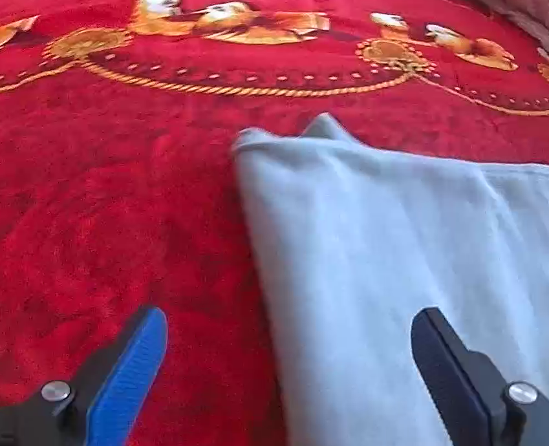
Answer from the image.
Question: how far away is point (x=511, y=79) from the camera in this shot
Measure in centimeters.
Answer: 38.3 centimeters or so.

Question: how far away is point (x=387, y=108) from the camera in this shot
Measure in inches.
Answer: Estimated at 11.5 inches.

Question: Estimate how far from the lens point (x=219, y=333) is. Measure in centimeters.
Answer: Depth: 17.0 centimeters.

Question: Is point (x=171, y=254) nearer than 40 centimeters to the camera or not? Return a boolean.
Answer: True

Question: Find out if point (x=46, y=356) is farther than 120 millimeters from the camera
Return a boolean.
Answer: True

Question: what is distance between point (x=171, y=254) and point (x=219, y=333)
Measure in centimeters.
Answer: About 4.6 centimeters apart.

